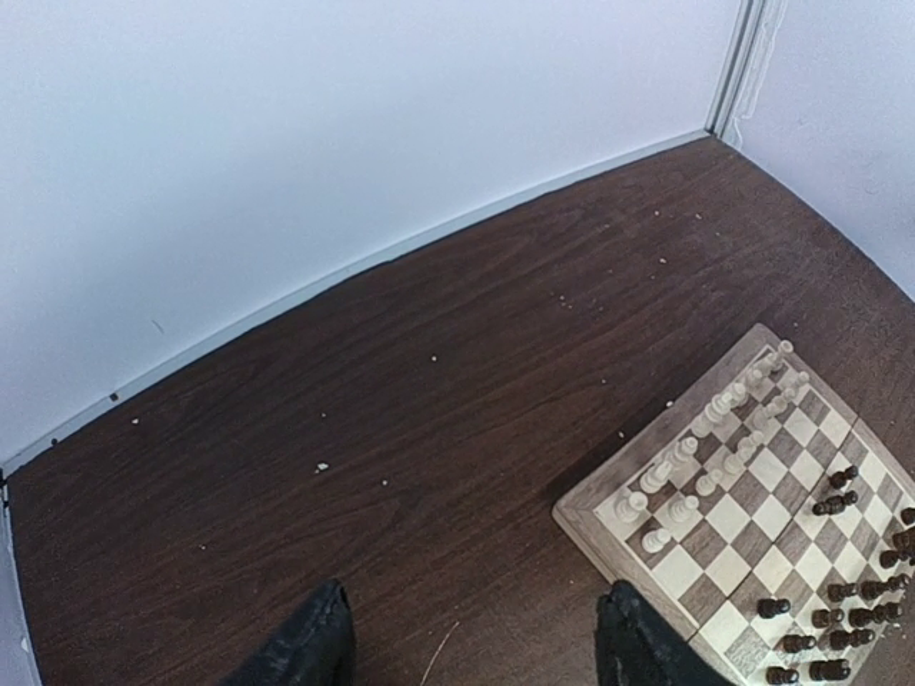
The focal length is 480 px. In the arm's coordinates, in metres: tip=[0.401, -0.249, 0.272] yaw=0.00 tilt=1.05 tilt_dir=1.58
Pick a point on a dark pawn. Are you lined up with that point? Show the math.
Dark pawn: pixel (769, 608)
Spot straight below the gripper: (477, 643)
Gap right in the image ≈ 0.215 m
Gap up in the image ≈ 0.002 m
Image right, in the arm's axes = (cos(yaw), sin(yaw)) = (cos(0.00), sin(0.00)) = (1.000, 0.000)
Image up, in the arm's axes = (-sin(yaw), cos(yaw)) = (0.000, 1.000)
Move = gap right × image right + gap up × image up = 0.215 × (1.000, 0.000) + 0.002 × (0.000, 1.000) = (0.215, 0.002) m
New position = tip + move = (0.401, -0.249) + (0.215, 0.002) = (0.616, -0.247) m
Length of the move = √(0.215² + 0.002²) = 0.215 m
Lined up (within 0.02 m)? 0.215 ≥ 0.02, so no
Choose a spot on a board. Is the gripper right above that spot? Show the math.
Board: pixel (754, 543)
Spot straight below the gripper: (477, 643)
Gap right in the image ≈ 0.214 m
Gap up in the image ≈ 0.055 m
Image right, in the arm's axes = (cos(yaw), sin(yaw)) = (cos(0.00), sin(0.00)) = (1.000, 0.000)
Image up, in the arm's axes = (-sin(yaw), cos(yaw)) = (0.000, 1.000)
Move = gap right × image right + gap up × image up = 0.214 × (1.000, 0.000) + 0.055 × (0.000, 1.000) = (0.214, 0.055) m
New position = tip + move = (0.401, -0.249) + (0.214, 0.055) = (0.615, -0.194) m
Length of the move = √(0.214² + 0.055²) = 0.221 m
Lined up (within 0.02 m)? 0.221 ≥ 0.02, so no
